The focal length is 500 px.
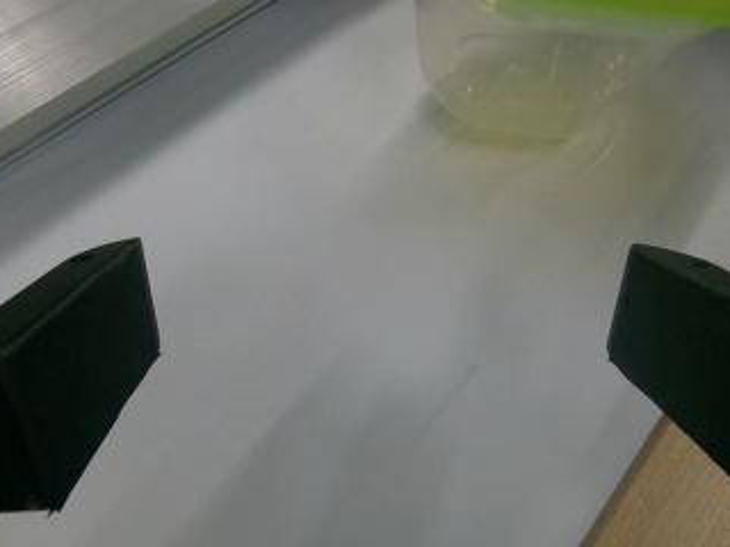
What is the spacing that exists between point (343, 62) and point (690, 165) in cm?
14.7

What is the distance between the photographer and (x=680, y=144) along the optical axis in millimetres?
190

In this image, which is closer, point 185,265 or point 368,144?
point 185,265

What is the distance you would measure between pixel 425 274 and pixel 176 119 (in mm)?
129

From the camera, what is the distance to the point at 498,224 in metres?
0.17

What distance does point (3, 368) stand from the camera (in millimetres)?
59

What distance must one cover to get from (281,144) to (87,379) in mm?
143

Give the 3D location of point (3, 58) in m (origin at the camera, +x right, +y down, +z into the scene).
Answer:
(-0.162, -0.097, 0.215)

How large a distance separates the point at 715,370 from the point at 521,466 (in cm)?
6.7

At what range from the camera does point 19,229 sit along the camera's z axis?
17.9cm

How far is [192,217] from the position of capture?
0.587 ft

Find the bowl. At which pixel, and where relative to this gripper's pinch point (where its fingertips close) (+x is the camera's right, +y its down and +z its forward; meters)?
(528, 78), offset (0.062, -0.084, 0.099)

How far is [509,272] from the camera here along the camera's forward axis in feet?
0.53

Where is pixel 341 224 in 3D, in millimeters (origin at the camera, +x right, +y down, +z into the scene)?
(-9, -17, 174)

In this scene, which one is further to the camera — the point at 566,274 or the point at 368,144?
the point at 368,144

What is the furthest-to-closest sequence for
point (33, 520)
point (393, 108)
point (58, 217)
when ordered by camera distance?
point (393, 108), point (58, 217), point (33, 520)

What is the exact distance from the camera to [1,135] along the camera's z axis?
18.9cm

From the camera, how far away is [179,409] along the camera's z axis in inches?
5.50
